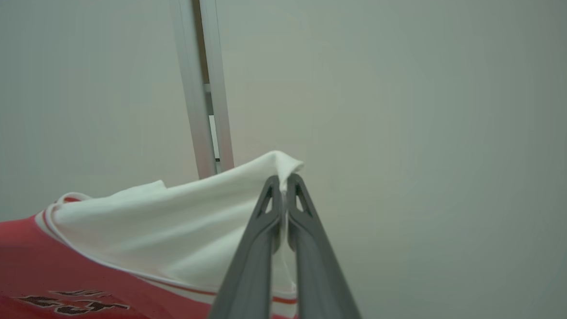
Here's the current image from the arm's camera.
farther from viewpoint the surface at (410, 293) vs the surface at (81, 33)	surface at (410, 293)
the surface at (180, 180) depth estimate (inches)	20
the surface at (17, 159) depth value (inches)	20
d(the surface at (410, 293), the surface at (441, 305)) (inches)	3
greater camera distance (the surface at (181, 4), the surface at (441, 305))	surface at (441, 305)
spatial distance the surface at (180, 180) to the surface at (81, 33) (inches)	14
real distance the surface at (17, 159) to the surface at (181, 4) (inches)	21
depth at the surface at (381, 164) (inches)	18
